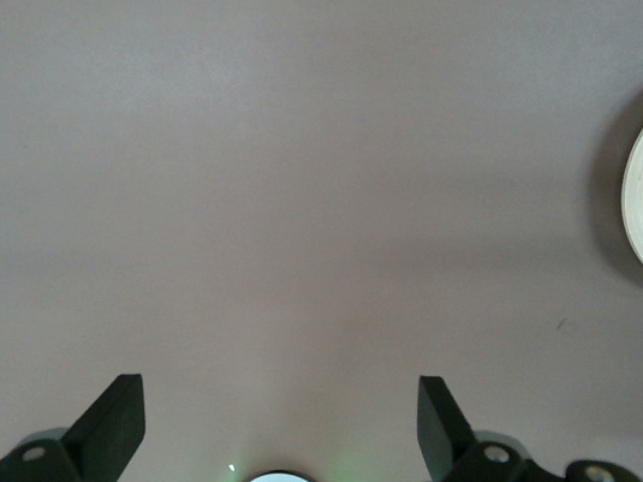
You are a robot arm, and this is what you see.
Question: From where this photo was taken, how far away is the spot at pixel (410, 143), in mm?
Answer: Approximately 581 mm.

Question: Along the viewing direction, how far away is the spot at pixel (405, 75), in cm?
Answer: Maybe 56.0 cm.

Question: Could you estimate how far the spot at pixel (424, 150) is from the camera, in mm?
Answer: Estimated at 583 mm.

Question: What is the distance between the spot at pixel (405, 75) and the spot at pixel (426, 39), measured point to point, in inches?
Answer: Estimated: 1.8 in.

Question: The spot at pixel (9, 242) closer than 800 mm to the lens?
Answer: Yes

